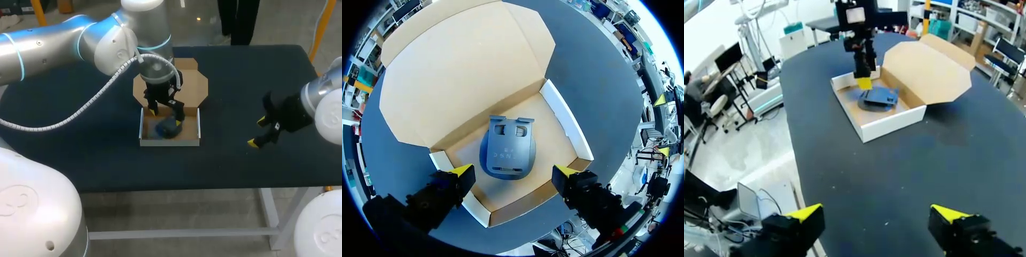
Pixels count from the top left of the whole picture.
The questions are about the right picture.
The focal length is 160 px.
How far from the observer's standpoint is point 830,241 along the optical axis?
183 mm

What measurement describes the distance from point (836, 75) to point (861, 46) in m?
0.271

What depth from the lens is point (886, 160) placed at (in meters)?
0.262

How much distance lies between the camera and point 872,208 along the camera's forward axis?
0.688 ft

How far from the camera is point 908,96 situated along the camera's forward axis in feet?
1.081

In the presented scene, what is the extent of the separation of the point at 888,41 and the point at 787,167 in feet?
3.754

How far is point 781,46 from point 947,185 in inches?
121.72

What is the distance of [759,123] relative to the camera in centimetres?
163.2

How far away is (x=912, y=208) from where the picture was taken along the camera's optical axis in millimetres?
199

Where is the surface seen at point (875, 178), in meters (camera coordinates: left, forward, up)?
(-0.032, 0.242, -0.081)

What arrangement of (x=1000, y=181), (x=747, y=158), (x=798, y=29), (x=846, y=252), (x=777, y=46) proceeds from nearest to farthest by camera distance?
(x=846, y=252) < (x=1000, y=181) < (x=747, y=158) < (x=798, y=29) < (x=777, y=46)

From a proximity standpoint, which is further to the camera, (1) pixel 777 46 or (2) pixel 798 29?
(1) pixel 777 46

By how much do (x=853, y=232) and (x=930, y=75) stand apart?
34.1 cm

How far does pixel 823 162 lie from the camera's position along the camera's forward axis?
0.275m

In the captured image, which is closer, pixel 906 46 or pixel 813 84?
pixel 906 46

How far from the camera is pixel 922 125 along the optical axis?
305 millimetres

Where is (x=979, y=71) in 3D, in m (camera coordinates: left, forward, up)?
(-2.065, 1.875, 1.084)
